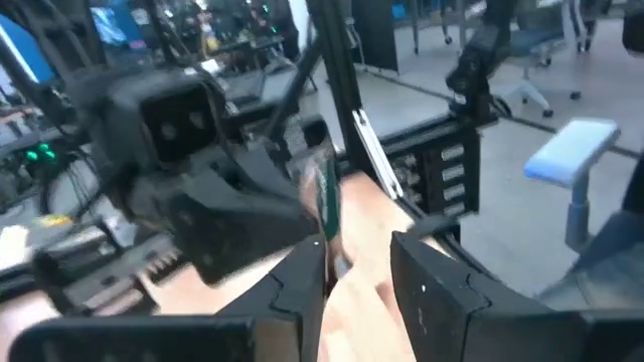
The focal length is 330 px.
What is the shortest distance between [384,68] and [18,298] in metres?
4.49

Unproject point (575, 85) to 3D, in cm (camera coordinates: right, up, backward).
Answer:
(200.6, 78.9, -258.6)

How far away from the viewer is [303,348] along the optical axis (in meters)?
0.07

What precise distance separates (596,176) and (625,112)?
83.2cm

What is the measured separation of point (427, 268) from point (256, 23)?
396.4 cm

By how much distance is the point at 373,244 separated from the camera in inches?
15.89

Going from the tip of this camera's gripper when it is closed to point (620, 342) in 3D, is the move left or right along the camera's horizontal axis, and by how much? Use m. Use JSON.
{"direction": "right", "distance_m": 0.022}

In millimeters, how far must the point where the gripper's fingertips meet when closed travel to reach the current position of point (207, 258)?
91

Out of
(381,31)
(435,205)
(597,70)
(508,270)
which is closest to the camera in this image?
(435,205)

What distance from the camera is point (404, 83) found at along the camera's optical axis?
378.7 centimetres

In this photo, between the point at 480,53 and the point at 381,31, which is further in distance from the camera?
the point at 381,31

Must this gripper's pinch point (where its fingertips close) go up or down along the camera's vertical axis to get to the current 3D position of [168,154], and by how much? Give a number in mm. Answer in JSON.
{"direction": "up", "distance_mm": 36}

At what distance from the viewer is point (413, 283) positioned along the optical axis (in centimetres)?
8.4

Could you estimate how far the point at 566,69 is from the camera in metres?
2.92

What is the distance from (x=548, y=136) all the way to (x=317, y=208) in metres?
2.45

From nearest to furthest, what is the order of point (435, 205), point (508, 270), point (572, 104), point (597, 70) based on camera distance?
point (435, 205)
point (508, 270)
point (572, 104)
point (597, 70)

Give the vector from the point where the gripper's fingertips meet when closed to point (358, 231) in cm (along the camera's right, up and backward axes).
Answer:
(3.5, -4.4, -32.3)

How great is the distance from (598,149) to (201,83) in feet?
2.65

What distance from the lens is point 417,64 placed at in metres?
4.33

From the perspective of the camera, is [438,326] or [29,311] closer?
[438,326]

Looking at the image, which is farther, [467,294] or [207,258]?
[207,258]

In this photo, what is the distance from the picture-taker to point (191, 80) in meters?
0.19

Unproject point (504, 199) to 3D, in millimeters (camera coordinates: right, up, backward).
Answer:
(914, -78, -1647)

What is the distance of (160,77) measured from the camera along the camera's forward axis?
195 mm

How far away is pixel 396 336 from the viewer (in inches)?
11.42

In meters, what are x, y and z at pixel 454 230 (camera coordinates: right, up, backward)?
(0.157, -0.056, -0.394)

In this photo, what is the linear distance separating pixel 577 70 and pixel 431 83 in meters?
1.26
